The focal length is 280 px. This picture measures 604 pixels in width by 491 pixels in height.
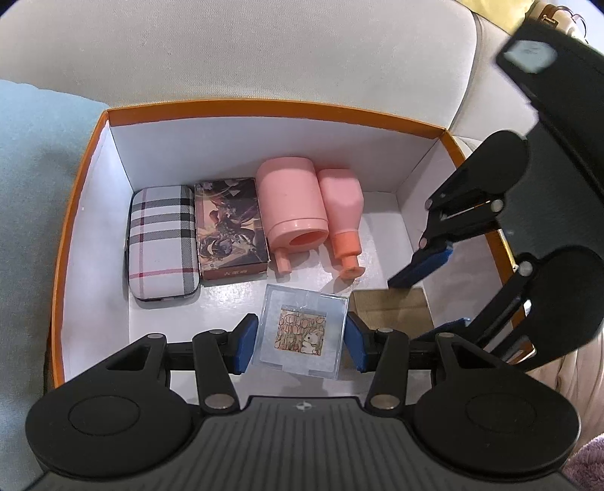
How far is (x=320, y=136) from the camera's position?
216 millimetres

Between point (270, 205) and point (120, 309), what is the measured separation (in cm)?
14.7

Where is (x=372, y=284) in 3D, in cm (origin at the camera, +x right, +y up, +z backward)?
(6.0, -3.0, -26.4)

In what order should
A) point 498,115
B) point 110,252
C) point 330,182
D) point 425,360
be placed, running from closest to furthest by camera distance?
point 425,360
point 110,252
point 330,182
point 498,115

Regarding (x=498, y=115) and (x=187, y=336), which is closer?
(x=187, y=336)

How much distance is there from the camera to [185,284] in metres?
0.200

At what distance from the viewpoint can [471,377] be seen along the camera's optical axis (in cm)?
6.3

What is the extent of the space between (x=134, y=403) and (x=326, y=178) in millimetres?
230

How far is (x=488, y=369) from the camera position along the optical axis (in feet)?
0.210

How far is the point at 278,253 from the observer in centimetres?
23.1

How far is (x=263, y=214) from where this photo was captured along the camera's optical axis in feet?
0.754

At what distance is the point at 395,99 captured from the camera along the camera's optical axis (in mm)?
421

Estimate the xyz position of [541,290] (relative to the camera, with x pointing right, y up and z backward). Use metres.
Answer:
(0.107, -0.017, -0.097)

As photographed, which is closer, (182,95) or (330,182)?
(330,182)

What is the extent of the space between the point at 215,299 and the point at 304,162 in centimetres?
13.7

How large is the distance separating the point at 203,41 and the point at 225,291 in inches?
13.52

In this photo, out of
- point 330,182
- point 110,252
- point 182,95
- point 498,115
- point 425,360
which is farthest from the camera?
point 498,115

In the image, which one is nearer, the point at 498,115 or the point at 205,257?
the point at 205,257

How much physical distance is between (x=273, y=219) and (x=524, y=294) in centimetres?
18.0

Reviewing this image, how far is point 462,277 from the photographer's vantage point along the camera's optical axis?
0.737 feet

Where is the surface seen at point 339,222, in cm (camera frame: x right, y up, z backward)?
(2.7, 2.7, -24.6)

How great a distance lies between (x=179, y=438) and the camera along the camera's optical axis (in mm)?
45

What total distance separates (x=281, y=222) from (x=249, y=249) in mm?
33
